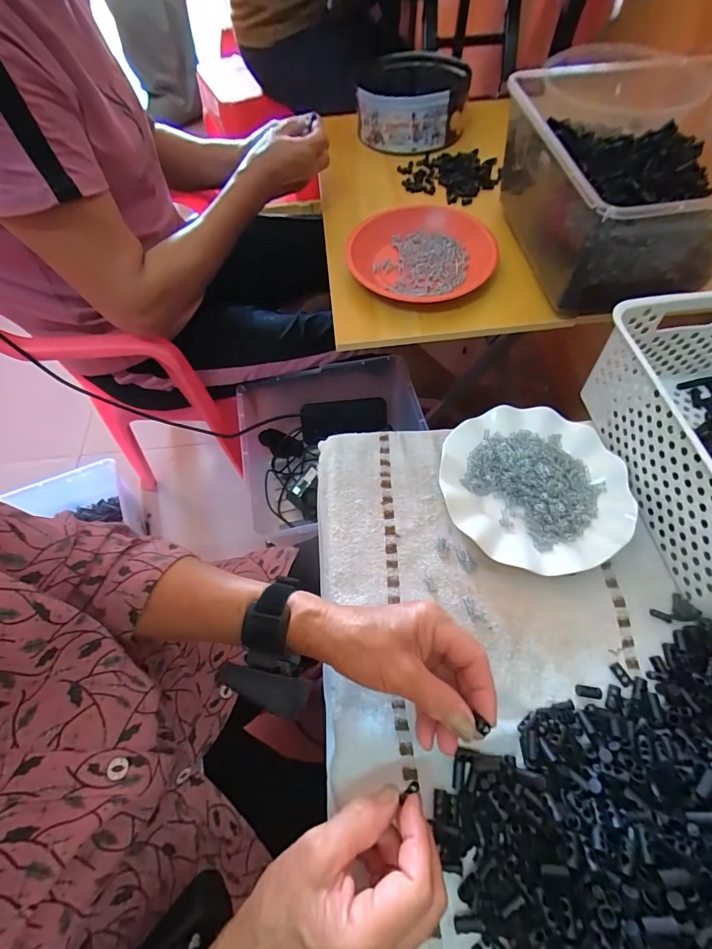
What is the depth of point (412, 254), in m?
0.526
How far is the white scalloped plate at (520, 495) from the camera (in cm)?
41.9
